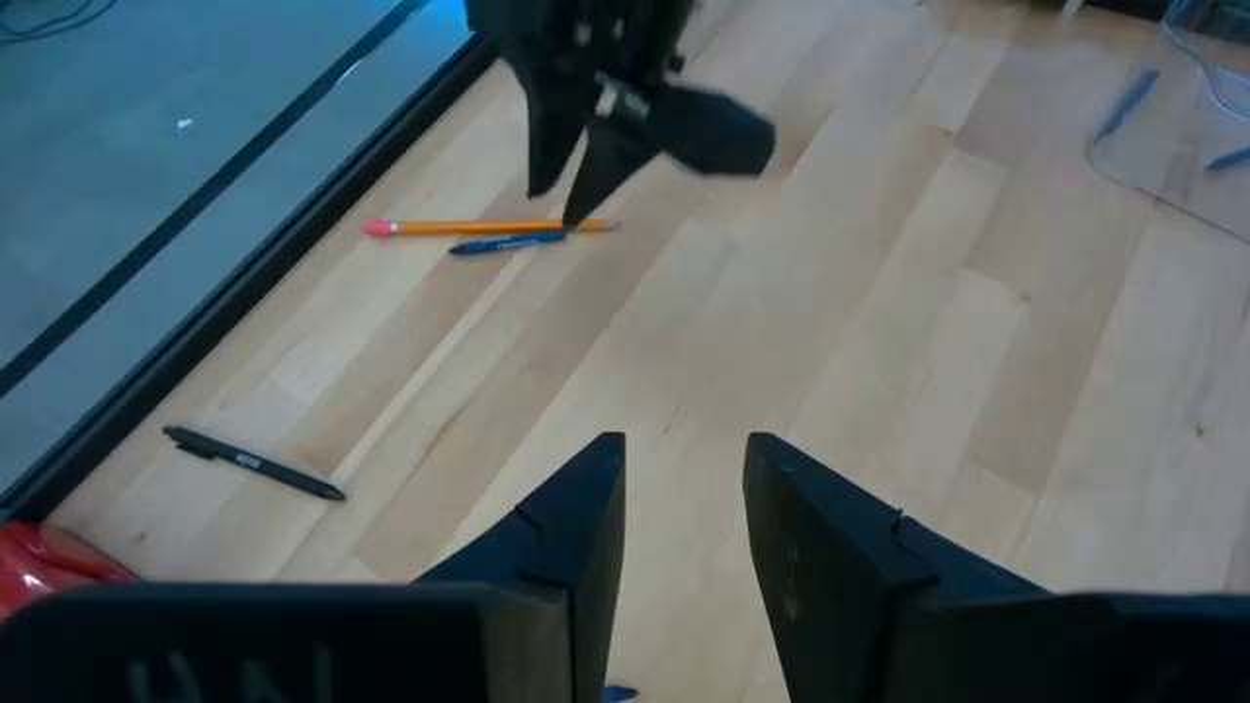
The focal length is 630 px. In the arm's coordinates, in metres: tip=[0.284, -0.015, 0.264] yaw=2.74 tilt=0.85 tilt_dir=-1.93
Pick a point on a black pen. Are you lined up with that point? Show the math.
Black pen: at (198, 446)
Spot straight below the gripper: (672, 631)
Error right in the image ≈ -0.316 m
Error up in the image ≈ 0.115 m
Image right, in the arm's axes = (cos(yaw), sin(yaw)) = (cos(2.74), sin(2.74)) = (-0.920, 0.391)
Image up, in the arm's axes = (-sin(yaw), cos(yaw)) = (-0.391, -0.920)
Move = error right * image right + error up * image up = -0.316 * (-0.920, 0.391) + 0.115 * (-0.391, -0.920) = (0.246, -0.229) m
Goal = tip + move = (0.284, -0.015) + (0.246, -0.229) = (0.530, -0.244) m
Length of the move = sqrt(0.246^2 + (-0.229)^2) = 0.336 m
Lined up (within 0.02 m)? 0.336 >= 0.02, so no
